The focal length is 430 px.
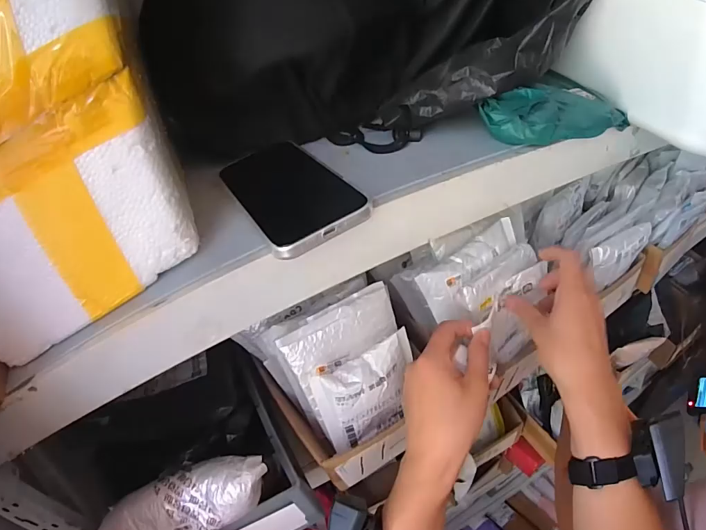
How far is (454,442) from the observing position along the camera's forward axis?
311mm

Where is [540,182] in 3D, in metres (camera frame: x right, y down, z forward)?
(0.159, -0.075, 0.341)

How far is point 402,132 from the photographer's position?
350mm

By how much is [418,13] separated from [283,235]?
0.860 ft

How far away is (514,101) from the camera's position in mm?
295

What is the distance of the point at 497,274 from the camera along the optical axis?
403 mm

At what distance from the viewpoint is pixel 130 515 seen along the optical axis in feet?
0.981

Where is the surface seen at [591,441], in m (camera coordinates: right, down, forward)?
(0.188, 0.139, 0.281)

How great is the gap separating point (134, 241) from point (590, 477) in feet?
1.232

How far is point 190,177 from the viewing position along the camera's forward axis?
35.8 cm

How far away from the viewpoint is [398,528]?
0.979ft

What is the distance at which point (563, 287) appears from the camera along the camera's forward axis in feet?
1.124

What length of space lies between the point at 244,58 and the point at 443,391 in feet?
1.016

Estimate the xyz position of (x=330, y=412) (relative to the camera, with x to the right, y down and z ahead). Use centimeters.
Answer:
(-2.3, 13.4, 37.7)

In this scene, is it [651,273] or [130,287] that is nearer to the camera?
[130,287]

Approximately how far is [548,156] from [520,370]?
0.773 ft

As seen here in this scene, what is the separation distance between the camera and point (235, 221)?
297mm

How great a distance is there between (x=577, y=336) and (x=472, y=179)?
6.05 inches

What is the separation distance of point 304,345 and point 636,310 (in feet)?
2.101
